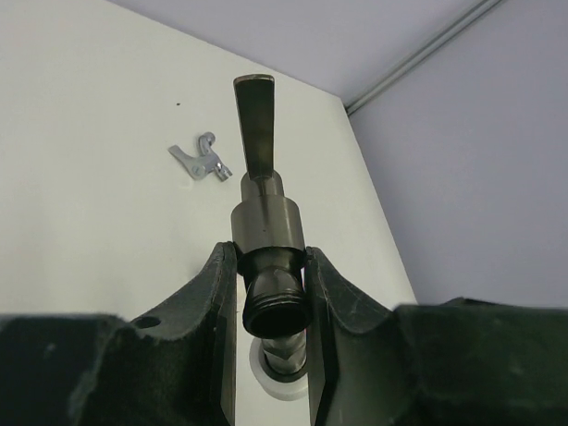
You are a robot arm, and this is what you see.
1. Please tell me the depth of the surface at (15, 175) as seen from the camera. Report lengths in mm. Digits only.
382
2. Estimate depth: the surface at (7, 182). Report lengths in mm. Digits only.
374
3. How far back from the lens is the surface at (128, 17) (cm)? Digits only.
59.2
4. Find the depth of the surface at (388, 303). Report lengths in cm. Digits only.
74.0
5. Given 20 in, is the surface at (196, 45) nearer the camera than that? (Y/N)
N
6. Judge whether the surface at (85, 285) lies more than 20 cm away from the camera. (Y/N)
Y
